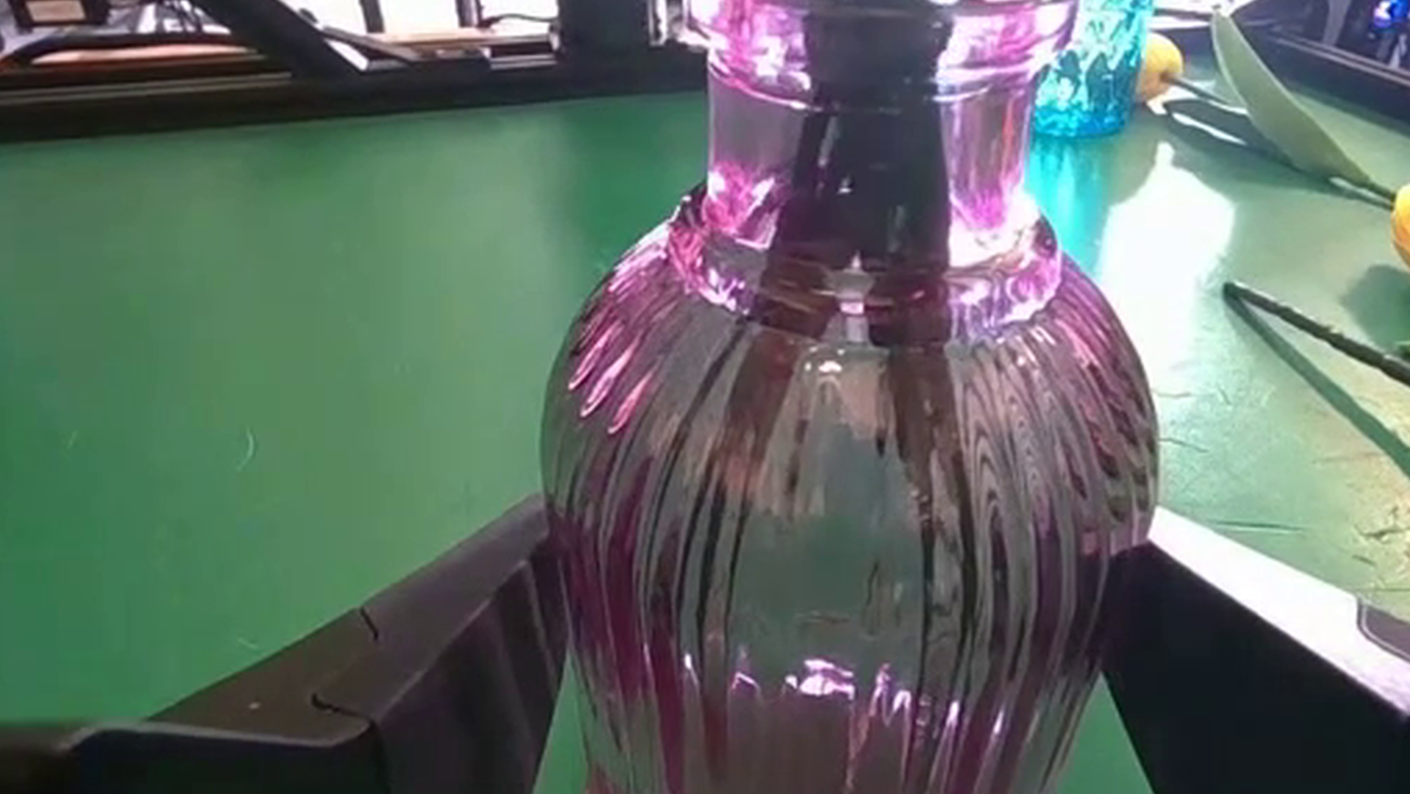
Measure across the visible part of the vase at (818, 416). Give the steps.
Actual span ~ 6.0 cm
Opposite edges: (545, 416), (1153, 416)
Span in the image = 1153 - 545 = 608 px
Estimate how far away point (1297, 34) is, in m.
0.523
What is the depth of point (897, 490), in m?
0.074
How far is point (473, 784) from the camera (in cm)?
7.3
